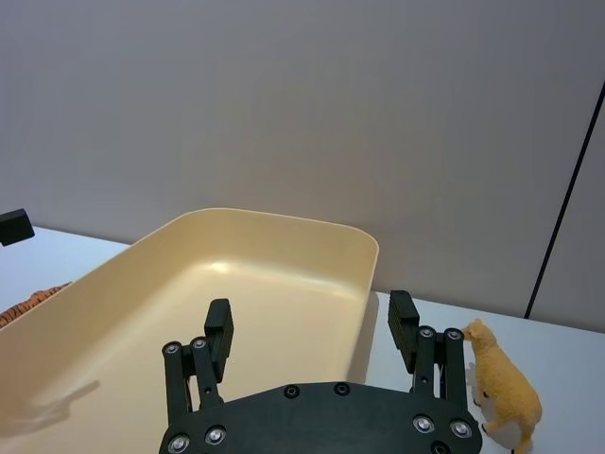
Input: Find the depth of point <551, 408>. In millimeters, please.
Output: About 322mm.
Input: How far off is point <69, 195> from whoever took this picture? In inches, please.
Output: 21.4in, roughly.
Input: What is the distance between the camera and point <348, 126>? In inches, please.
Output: Maybe 15.7in.
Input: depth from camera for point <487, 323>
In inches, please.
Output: Approximately 16.3in.
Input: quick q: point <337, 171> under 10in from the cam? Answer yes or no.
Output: no
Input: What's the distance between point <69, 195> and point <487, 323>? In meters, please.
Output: ~0.587m
